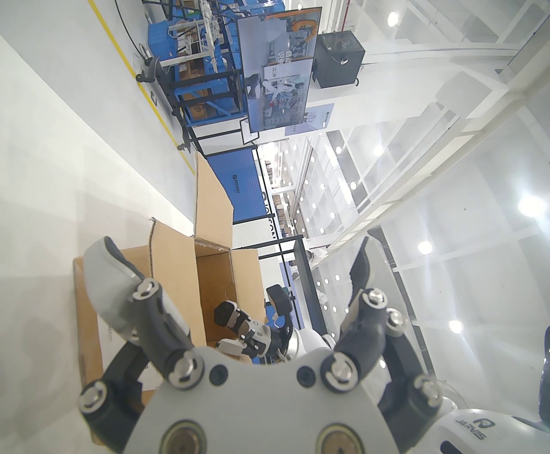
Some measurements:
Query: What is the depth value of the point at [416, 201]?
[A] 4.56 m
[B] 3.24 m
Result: A
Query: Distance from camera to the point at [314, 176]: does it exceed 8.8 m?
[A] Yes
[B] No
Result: B
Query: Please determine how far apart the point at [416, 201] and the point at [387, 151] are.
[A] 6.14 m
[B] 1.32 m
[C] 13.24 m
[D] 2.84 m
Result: B
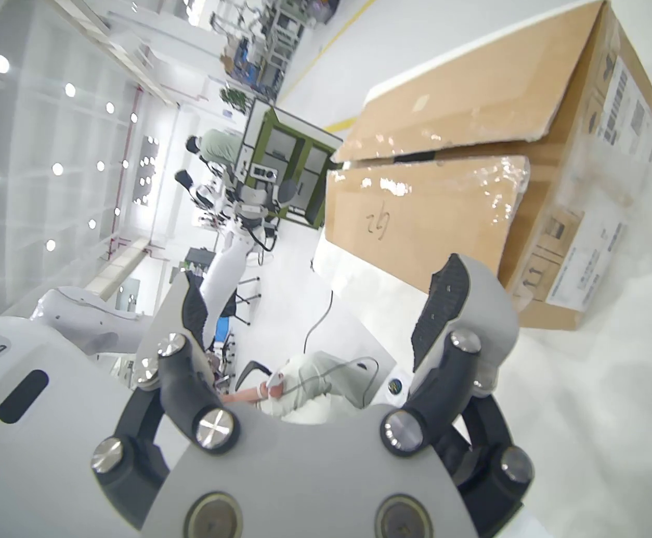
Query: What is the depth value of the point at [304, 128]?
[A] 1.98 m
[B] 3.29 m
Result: A
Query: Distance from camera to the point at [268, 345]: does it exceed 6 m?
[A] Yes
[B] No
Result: B
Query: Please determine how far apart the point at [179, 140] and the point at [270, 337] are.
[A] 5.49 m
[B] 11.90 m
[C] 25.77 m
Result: A
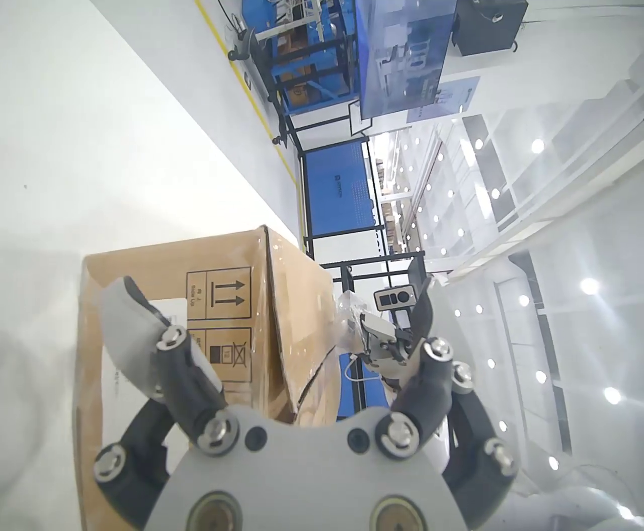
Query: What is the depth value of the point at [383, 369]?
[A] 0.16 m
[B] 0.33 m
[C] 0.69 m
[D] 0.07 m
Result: B
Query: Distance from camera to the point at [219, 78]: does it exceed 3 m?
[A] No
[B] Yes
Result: A
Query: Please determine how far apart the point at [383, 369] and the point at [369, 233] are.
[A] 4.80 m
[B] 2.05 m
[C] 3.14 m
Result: C
